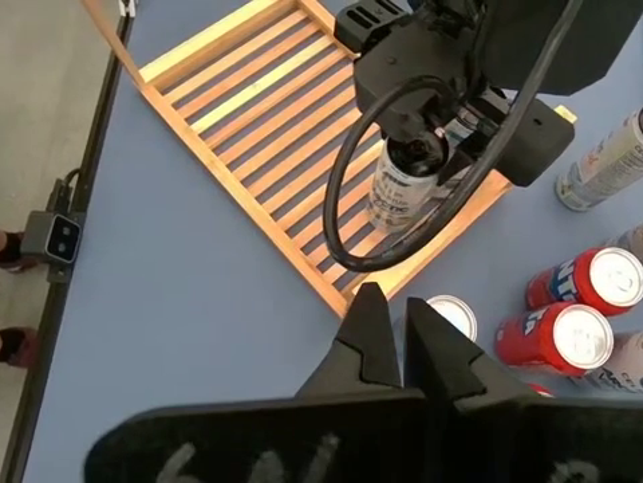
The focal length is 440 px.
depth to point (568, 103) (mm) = 552
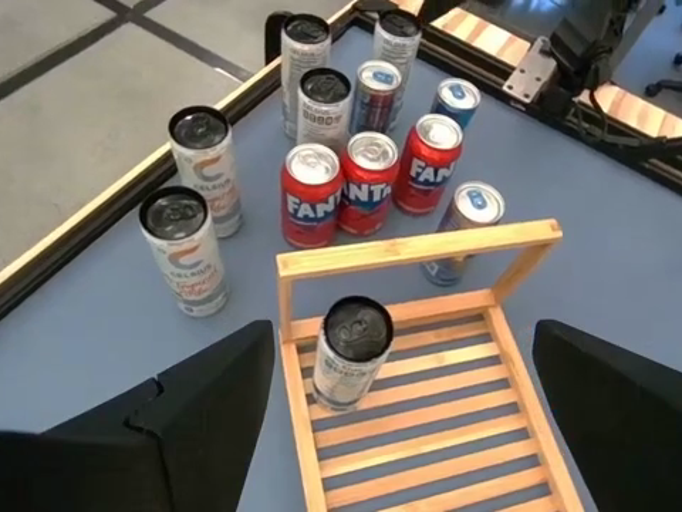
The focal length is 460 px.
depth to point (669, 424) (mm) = 63
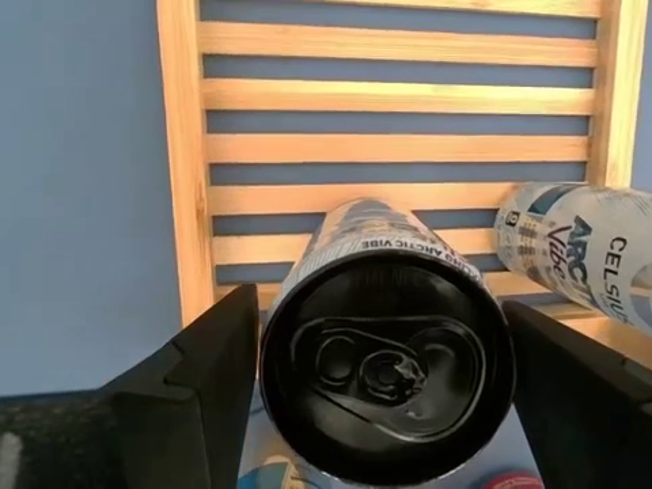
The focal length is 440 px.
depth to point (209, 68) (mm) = 218
